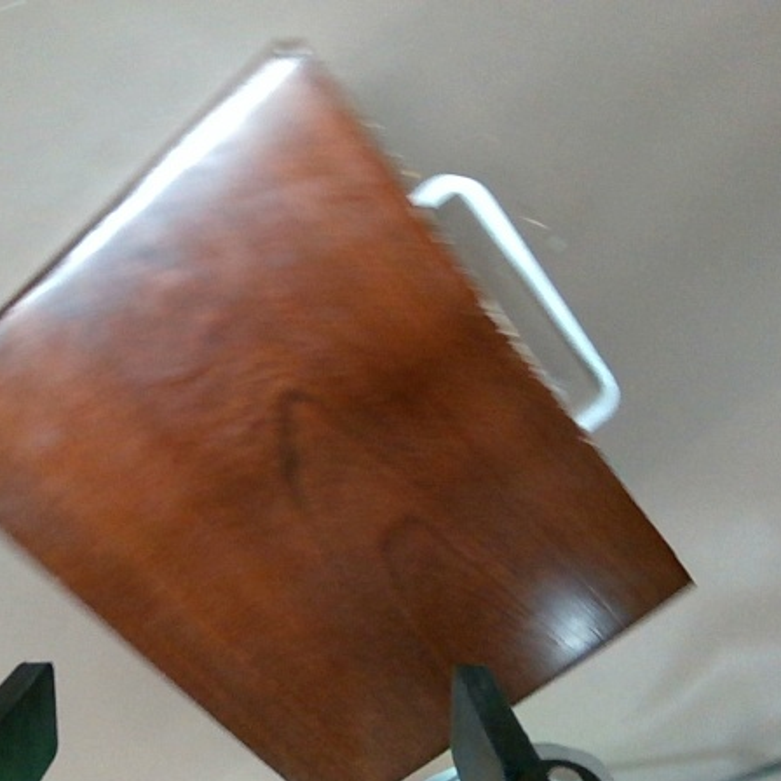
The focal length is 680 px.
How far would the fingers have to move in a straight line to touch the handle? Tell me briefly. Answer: My estimate: 0.422 m.
